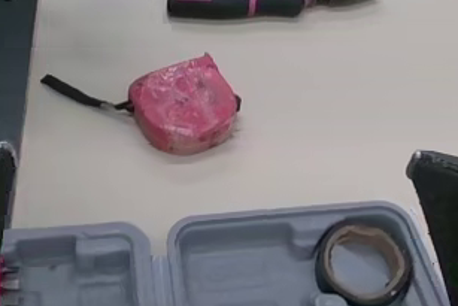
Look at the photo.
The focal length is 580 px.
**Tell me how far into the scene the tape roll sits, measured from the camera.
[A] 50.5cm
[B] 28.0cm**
B

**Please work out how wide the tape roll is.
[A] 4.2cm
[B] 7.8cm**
A

